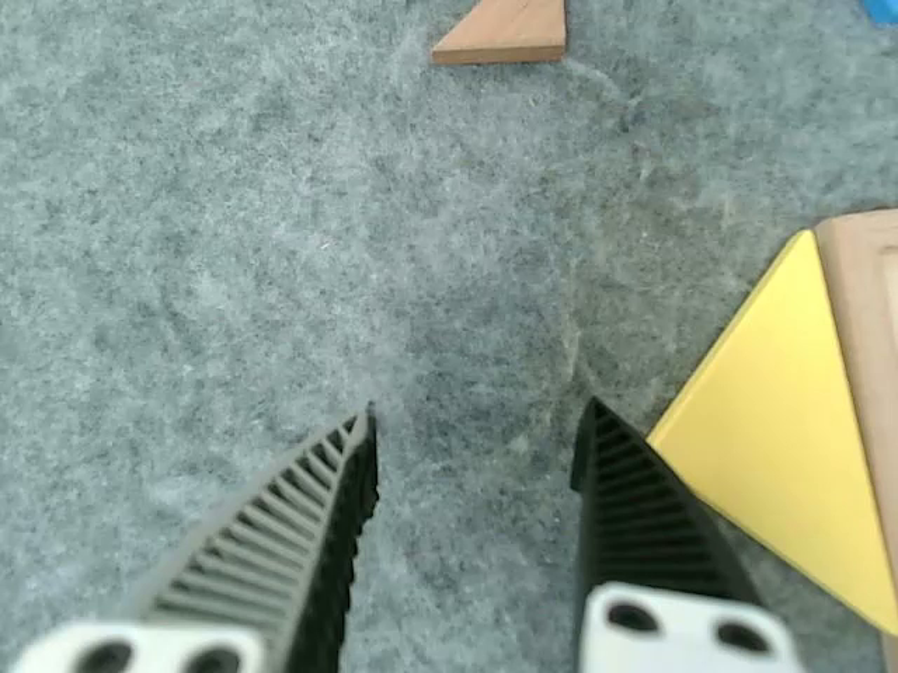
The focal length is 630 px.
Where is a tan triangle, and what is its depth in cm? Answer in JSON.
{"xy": [505, 34], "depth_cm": 15.2}
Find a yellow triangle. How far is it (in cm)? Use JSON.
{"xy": [786, 407], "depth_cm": 14.3}
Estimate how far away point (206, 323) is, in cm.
16.8
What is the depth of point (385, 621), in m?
0.152
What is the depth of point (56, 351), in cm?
17.2
